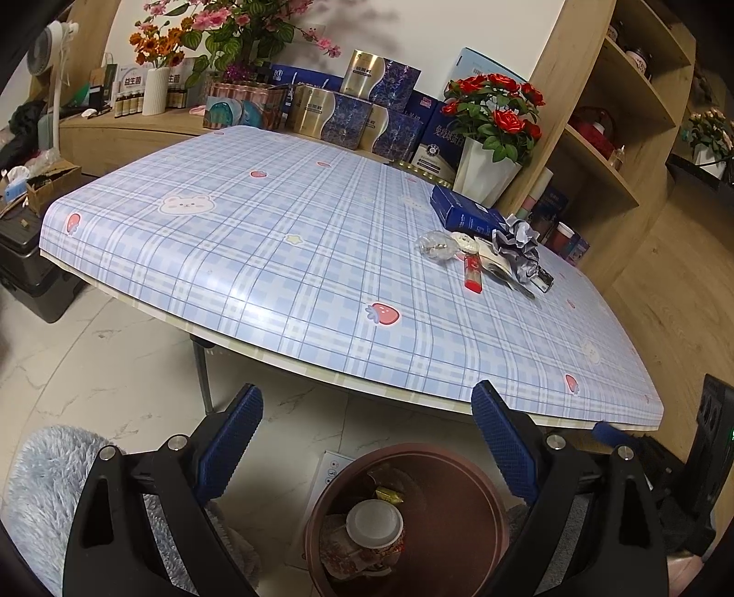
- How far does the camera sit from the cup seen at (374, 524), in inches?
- roughly 13 in
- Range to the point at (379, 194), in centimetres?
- roughly 46 cm
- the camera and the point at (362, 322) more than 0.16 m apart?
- yes
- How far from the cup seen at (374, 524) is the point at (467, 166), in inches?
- roughly 33 in
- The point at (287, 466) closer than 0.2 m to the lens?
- no
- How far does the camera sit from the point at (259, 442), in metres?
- roughly 0.55 m
